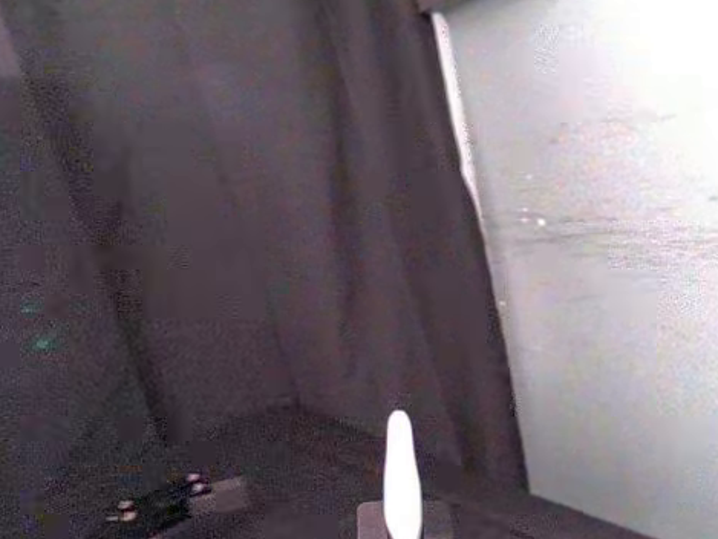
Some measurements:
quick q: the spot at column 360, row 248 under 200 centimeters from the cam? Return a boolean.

true

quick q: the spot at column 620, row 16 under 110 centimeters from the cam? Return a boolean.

true

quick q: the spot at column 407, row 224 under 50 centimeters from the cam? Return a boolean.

false

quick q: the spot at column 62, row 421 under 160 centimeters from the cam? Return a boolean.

true

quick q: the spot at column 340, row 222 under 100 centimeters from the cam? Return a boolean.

true

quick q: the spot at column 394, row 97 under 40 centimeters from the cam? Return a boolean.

false

